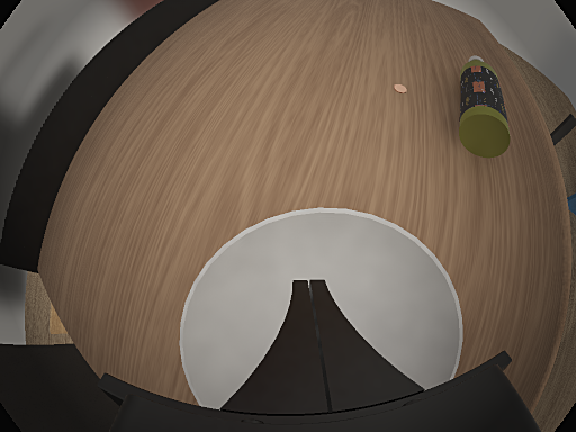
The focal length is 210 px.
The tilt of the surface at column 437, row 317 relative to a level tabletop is 62 deg.
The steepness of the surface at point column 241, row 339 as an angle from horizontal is 37 deg.
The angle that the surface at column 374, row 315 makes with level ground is 10 deg.
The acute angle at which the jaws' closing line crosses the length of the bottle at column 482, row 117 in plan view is 59 deg.
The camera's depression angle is 70 deg.
